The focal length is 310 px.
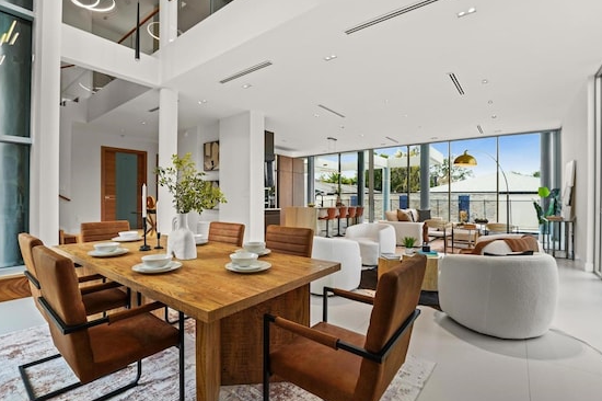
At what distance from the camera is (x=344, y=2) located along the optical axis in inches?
115

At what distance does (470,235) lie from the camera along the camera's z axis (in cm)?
720

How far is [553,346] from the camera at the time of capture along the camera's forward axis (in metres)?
2.47

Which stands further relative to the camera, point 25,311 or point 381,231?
point 381,231

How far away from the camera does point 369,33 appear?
348 cm

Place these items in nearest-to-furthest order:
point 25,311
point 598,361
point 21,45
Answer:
point 598,361 → point 25,311 → point 21,45

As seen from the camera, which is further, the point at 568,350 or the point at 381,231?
the point at 381,231

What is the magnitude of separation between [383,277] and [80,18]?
8.38 meters

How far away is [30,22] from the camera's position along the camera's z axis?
3.56 m

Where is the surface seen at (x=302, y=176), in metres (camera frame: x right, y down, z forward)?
(0.03, -0.87, 11.79)

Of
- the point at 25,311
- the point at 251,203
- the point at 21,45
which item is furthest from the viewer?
the point at 251,203

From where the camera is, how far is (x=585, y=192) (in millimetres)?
5137

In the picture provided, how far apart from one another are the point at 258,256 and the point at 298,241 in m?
0.44

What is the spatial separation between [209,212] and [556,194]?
7576mm

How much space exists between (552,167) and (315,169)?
716 cm

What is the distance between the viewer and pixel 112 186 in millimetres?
7722

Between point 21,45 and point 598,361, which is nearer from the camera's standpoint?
point 598,361

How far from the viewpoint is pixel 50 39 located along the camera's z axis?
11.8ft

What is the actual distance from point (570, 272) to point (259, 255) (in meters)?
5.37

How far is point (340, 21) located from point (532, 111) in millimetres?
5275

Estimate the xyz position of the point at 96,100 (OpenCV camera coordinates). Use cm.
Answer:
(-438, -214, 648)

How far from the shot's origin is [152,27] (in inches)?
223

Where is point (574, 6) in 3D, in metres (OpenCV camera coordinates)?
(2.55, -1.82, 3.12)
